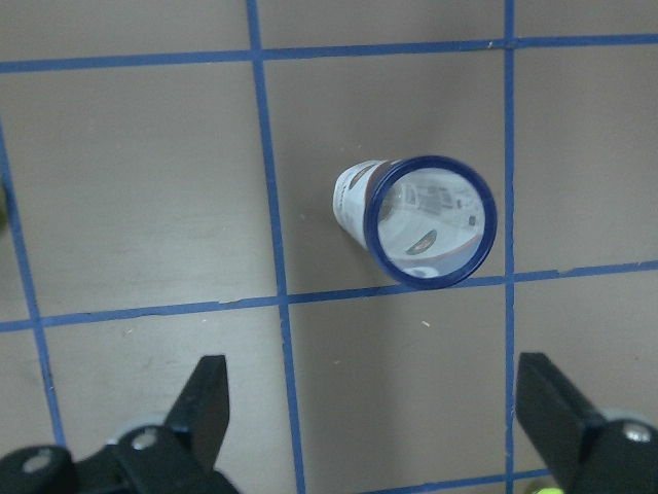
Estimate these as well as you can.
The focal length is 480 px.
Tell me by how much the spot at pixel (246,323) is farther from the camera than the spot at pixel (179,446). Depth difference is 15.5in.
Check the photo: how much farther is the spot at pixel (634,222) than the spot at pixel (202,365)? My estimate is 15.1in.
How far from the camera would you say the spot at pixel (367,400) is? Depth: 20.5in.
